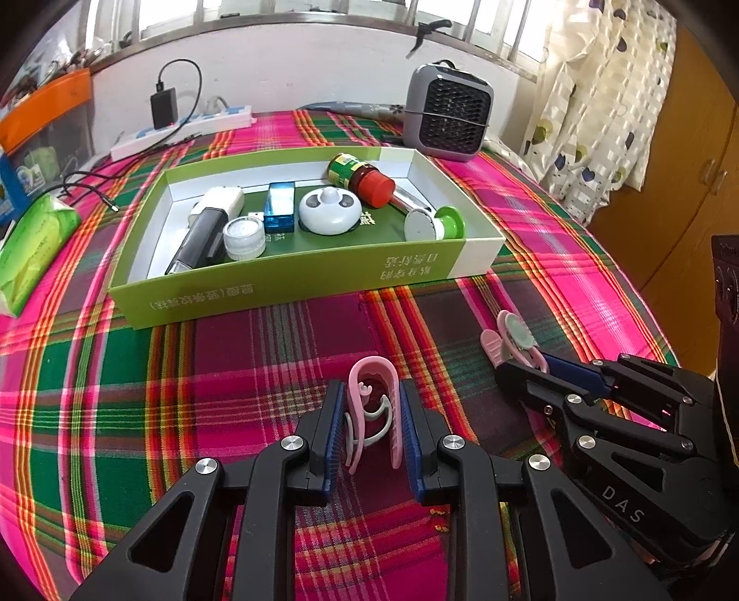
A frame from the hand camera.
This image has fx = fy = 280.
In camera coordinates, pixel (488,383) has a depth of 0.145 meters.
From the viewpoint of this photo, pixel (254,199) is 0.211 meters away.
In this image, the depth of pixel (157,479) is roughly 0.086 meters.
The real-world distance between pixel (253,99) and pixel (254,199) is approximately 0.393 meters.
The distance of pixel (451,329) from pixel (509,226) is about 0.164 meters.
